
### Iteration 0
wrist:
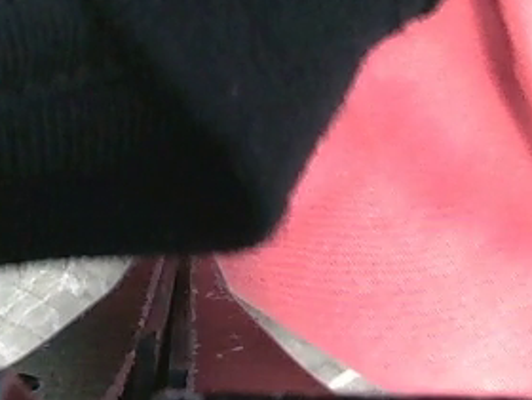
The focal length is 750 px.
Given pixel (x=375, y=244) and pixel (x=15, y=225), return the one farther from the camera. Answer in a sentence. Comparing pixel (x=375, y=244) with pixel (x=15, y=225), the object at greater depth is pixel (x=375, y=244).
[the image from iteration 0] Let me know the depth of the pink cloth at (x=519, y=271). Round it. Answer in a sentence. Looking through the camera, the pink cloth at (x=519, y=271) is about 0.16 m away.

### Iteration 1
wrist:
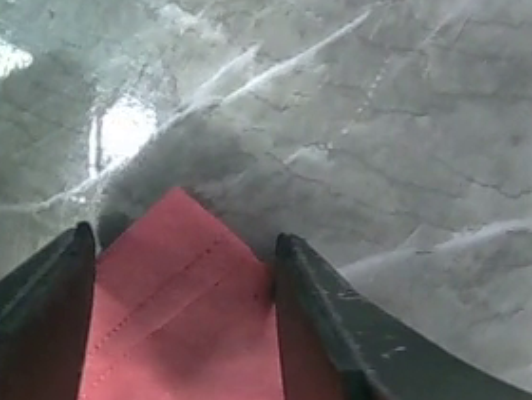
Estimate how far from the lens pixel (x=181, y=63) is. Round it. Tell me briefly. In camera coordinates, pixel (x=181, y=63) has a depth of 0.14 m.
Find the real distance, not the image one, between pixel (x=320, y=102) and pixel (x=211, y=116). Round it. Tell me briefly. The straight-line distance between pixel (x=320, y=102) and pixel (x=211, y=116) is 0.02 m.

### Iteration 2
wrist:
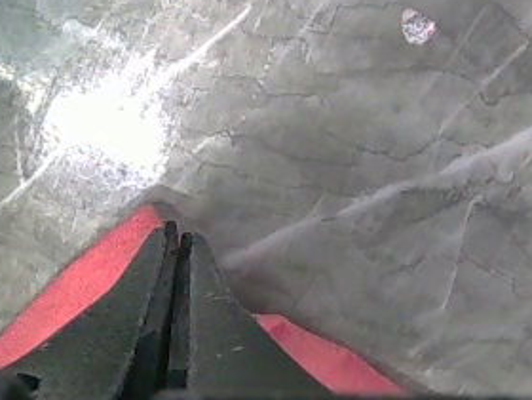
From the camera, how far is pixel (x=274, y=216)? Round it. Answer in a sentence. The distance between the camera and pixel (x=274, y=216) comes out to 0.17 m.

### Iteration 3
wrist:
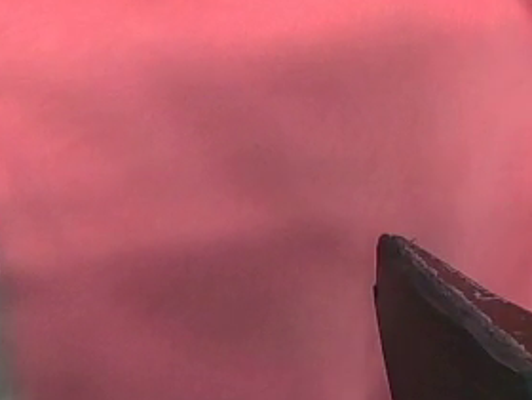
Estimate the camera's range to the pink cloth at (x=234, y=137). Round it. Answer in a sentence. As far as I can tell, the pink cloth at (x=234, y=137) is 0.15 m from the camera.
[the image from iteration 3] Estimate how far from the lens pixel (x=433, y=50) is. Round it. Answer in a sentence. From where the picture was taken, pixel (x=433, y=50) is about 0.16 m away.
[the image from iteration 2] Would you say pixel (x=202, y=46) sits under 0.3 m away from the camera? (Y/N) Y
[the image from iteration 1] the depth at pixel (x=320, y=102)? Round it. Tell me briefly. The depth of pixel (x=320, y=102) is 0.14 m.
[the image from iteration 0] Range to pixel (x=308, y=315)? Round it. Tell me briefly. In camera coordinates, pixel (x=308, y=315) has a depth of 0.16 m.
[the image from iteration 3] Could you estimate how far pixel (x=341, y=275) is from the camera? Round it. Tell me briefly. The distance between the lens and pixel (x=341, y=275) is 0.17 m.
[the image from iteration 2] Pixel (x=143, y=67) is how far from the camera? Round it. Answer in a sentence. The estimated depth of pixel (x=143, y=67) from the camera is 0.15 m.
